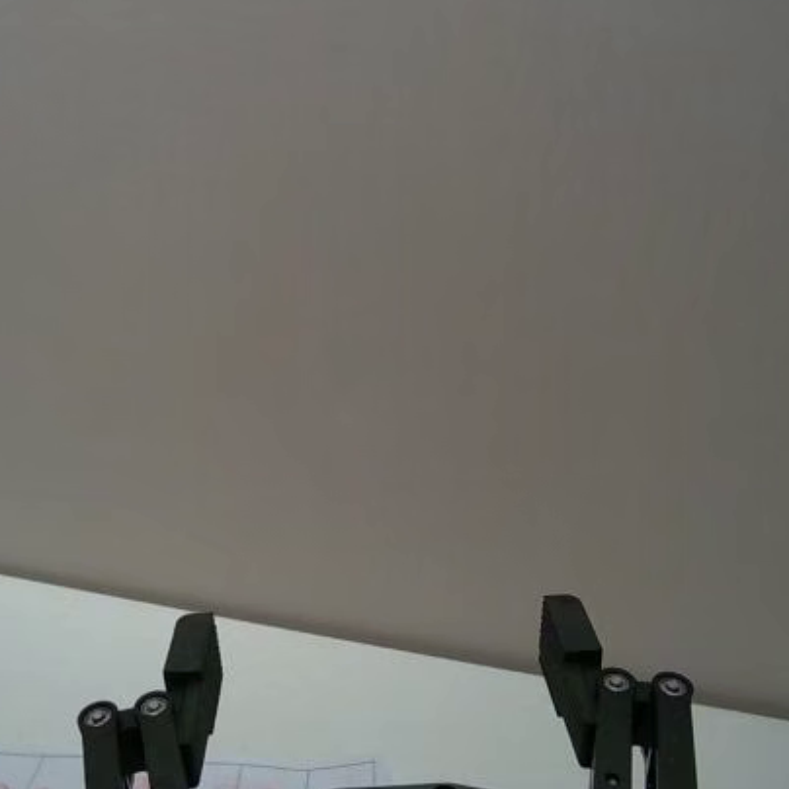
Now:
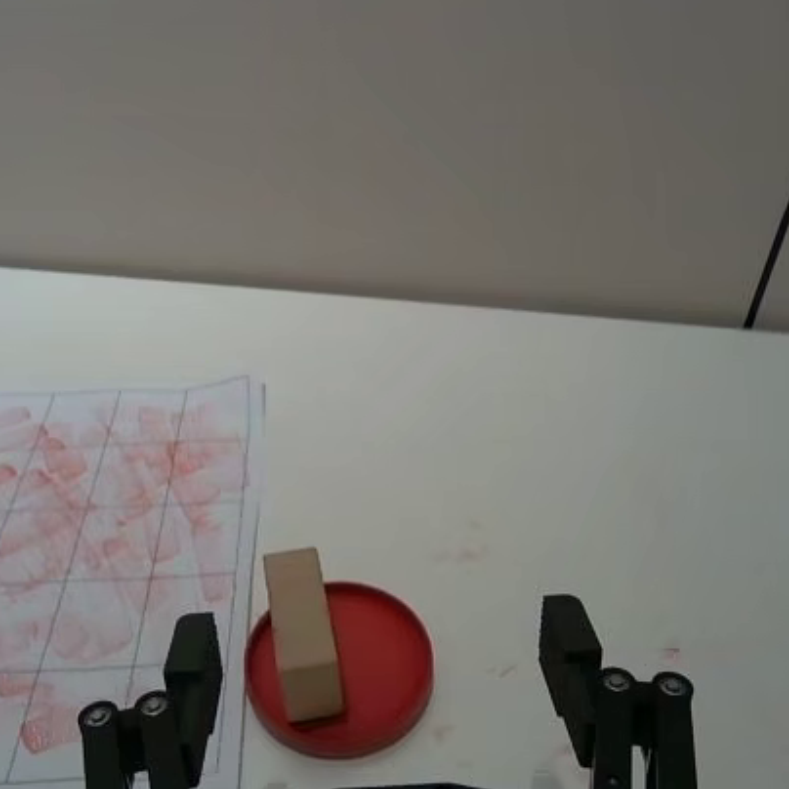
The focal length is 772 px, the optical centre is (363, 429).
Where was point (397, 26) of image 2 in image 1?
[538, 440]
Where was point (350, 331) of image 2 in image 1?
[473, 710]
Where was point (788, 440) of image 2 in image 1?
out of view
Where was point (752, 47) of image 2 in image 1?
out of view
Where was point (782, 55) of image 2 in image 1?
out of view
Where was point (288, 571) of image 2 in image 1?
out of view
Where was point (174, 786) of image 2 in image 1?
on the gripper
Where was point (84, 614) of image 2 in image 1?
out of view
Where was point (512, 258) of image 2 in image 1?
[637, 645]
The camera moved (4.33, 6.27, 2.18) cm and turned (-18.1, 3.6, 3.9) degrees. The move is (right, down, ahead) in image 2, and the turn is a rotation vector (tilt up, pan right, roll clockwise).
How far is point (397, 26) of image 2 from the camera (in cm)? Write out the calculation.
Same point in image 1: (538, 440)
Lens distortion: small
Without the rotation = (538, 440) rotated by (18.1, -3.6, -3.9) degrees = (486, 179)
Parallax in y = 179 - 26 = 153 px
Pixels from centre = 179 - 429 = -250 px
Depth = (focal length * move down - pixels from centre * move ahead) / parallax = (772 * 6.27 - (-250) * 2.18) / 153 = (4840.44 - (-545)) / 153 = 5385.44 / 153 = 35.2 cm
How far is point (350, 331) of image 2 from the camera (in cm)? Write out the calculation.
Same point in image 1: (473, 710)
Lens distortion: small
Without the rotation = (473, 710) rotated by (18.1, -3.6, -3.9) degrees = (428, 448)
Parallax in y = 448 - 331 = 117 px
Pixels from centre = 448 - 429 = 19 px
Depth = (focal length * move down - pixels from centre * move ahead) / parallax = (772 * 6.27 - 19 * 2.18) / 117 = (4840.44 - 41.42) / 117 = 4799.02 / 117 = 41.0 cm
